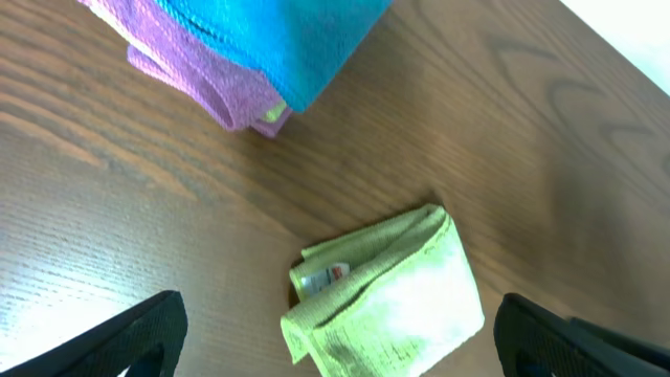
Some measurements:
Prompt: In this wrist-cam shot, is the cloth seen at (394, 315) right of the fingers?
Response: Yes.

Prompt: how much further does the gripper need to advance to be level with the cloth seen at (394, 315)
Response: Only counting the approach direction, the cloth seen at (394, 315) is forward of the fingertip plane by 126 millimetres.

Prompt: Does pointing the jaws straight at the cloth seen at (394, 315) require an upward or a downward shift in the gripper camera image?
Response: Seen from the hand camera, aiming at the cloth seen at (394, 315) calls for a shift down.

